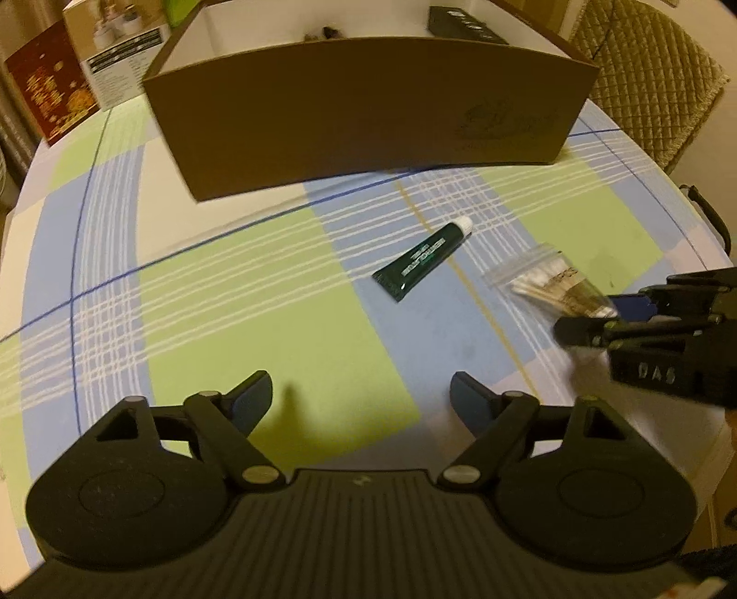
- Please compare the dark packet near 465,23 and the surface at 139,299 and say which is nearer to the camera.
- the surface at 139,299
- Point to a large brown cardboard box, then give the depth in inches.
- 368,110, 8.3 inches
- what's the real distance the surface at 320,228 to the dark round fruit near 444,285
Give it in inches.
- can't see any dark round fruit
